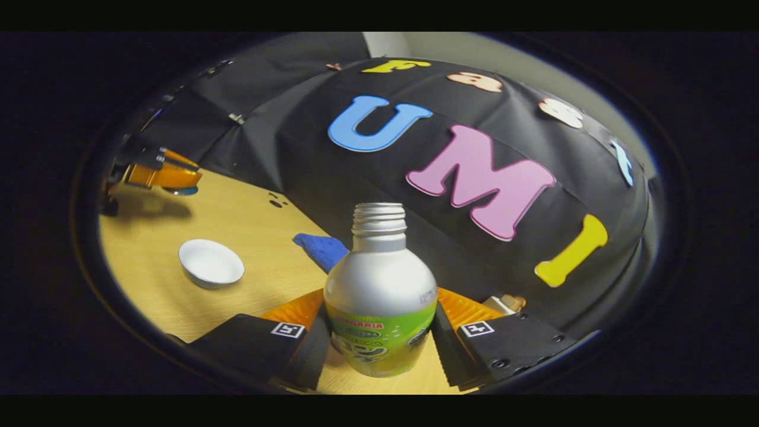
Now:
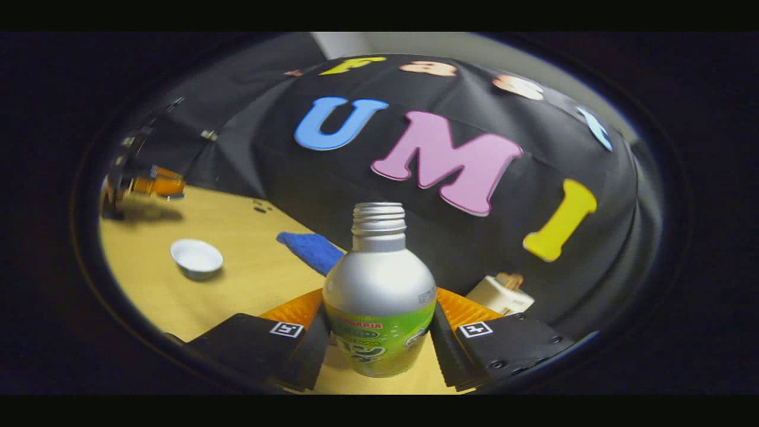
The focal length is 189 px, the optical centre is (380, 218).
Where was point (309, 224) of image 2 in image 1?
[326, 227]
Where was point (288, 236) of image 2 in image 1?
[306, 238]
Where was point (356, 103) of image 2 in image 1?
[398, 107]
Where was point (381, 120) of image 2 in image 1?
[423, 128]
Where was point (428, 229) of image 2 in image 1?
[451, 247]
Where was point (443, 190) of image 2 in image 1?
[475, 211]
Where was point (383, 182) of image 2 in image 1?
[415, 195]
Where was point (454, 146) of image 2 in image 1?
[493, 168]
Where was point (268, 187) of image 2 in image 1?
[287, 181]
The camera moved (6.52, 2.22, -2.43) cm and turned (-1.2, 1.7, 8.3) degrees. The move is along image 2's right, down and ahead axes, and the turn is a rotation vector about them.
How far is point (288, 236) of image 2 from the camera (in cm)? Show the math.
In image 1: (306, 238)
Lens distortion: too large to triangulate
Estimated depth ≈ 46.8 cm
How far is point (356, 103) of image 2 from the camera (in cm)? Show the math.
In image 1: (398, 107)
Lens distortion: too large to triangulate
Estimated depth ≈ 53.2 cm
